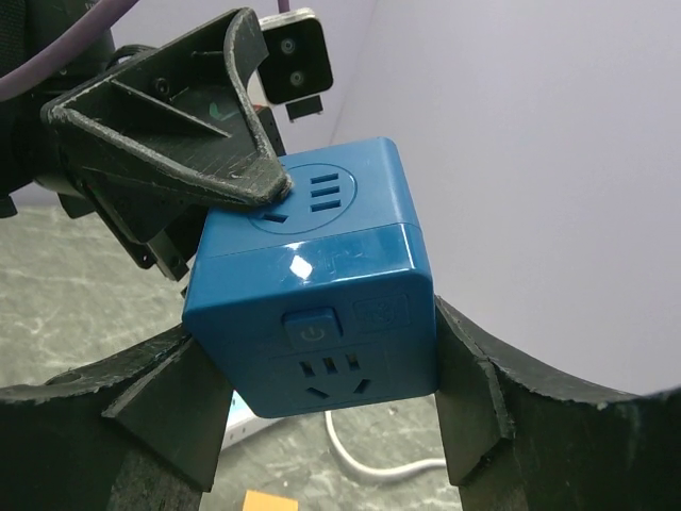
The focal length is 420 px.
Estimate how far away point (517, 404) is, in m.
0.065
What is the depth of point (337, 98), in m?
0.900
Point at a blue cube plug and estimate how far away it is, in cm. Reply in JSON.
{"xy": [311, 302], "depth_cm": 9.6}
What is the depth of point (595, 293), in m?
0.587
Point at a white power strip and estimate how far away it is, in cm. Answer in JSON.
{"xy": [245, 425], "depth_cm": 36.9}
